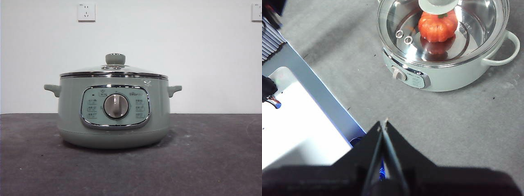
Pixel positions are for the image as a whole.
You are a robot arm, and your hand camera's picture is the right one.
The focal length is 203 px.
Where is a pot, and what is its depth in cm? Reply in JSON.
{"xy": [447, 76], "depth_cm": 37.2}
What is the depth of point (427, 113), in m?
0.458
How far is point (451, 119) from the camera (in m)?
0.442
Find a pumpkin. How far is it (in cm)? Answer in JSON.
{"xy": [438, 26], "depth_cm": 41.7}
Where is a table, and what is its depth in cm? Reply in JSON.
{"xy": [343, 47], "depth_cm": 58.1}
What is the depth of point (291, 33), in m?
0.646
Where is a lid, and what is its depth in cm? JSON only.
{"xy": [469, 20], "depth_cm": 45.4}
